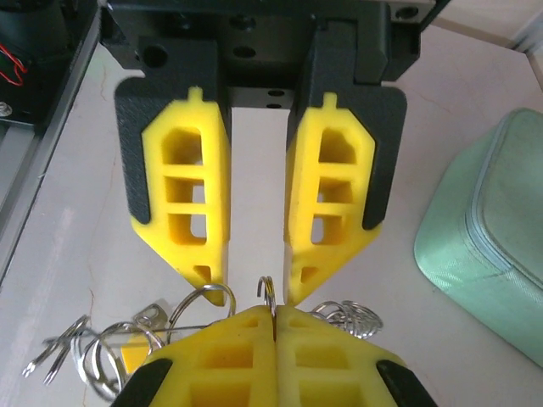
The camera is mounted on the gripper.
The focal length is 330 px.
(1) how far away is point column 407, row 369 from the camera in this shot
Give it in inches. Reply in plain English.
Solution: Relative to the camera, point column 407, row 369 sits at a depth of 2.4 inches.
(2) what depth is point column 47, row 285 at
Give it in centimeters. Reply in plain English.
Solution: The range from the camera to point column 47, row 285 is 25.9 centimeters.
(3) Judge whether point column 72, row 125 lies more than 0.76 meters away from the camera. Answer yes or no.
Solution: no
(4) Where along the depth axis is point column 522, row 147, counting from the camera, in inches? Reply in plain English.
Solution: The range from the camera to point column 522, row 147 is 13.8 inches.
